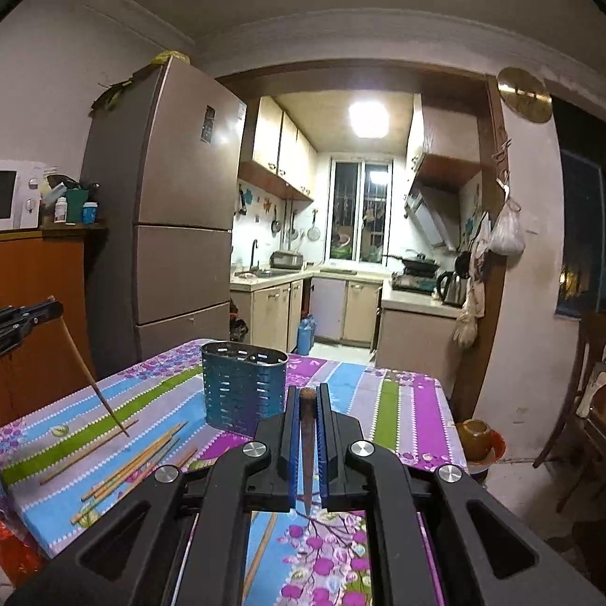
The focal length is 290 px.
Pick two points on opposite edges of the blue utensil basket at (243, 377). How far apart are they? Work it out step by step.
Physical size: about 15.1 cm
Edge pixels: (239, 433), (244, 344)
Size in pixels = sqrt((244 - 239)^2 + (433 - 344)^2) = 89 px
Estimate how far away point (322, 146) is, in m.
2.97
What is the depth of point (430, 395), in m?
0.62
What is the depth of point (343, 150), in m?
3.06
